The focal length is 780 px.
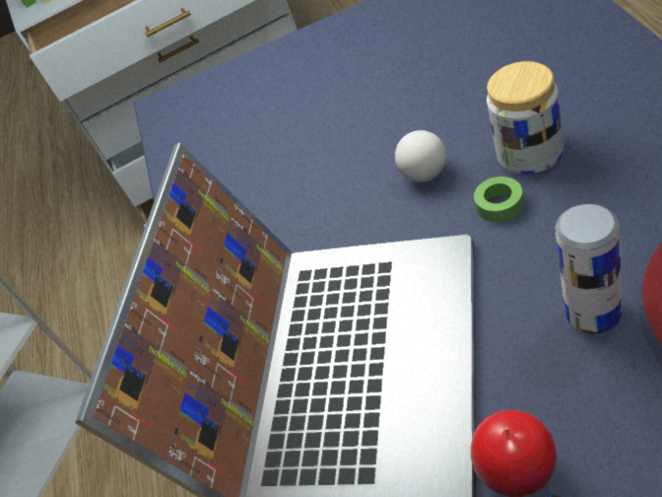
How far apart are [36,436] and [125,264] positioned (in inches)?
20.68

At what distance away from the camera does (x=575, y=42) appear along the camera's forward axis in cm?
106.0

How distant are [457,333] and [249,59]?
671mm

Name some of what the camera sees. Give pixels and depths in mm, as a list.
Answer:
- ball [420, 156]: 923 mm
- laptop [287, 357]: 833 mm
- jar [525, 117]: 856 mm
- can [590, 267]: 684 mm

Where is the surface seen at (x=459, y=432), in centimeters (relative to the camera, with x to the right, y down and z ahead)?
(11.8, 16.9, 72.0)

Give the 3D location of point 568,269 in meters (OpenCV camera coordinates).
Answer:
(0.213, 0.019, 0.701)

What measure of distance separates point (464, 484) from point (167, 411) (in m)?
0.27

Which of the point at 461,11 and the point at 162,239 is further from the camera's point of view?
the point at 461,11

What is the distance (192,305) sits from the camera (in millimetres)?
759

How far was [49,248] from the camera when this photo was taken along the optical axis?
2.30 metres

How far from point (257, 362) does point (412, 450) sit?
7.49 inches

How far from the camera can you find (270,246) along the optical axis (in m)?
0.90

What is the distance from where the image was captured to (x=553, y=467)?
0.65 meters

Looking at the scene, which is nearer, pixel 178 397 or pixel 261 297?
pixel 178 397

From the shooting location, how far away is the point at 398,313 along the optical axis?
0.83 m

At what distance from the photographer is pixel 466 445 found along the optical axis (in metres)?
0.71

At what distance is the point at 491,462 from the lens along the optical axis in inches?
25.35
